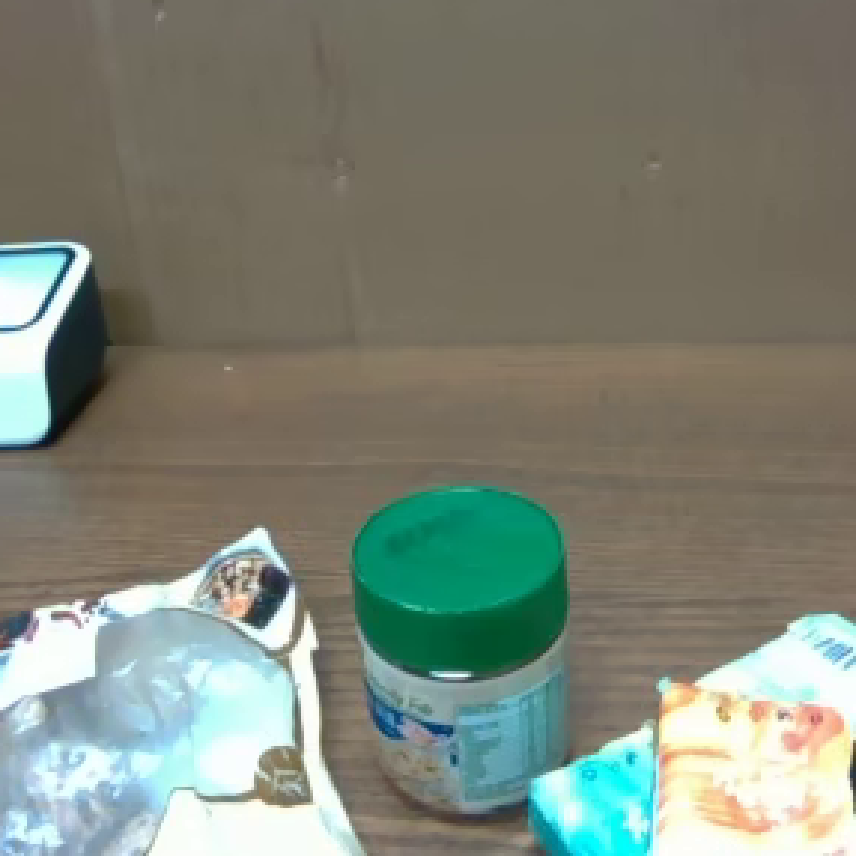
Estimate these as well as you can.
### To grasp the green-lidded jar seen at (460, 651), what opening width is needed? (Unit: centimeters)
6.1

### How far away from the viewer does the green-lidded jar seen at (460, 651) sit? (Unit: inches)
10.9

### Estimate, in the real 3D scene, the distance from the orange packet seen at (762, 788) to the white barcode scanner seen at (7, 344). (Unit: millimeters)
452

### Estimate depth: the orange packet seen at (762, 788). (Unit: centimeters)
24.7

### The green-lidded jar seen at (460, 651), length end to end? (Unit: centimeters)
10.2

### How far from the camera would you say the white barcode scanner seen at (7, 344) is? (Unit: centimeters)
54.7

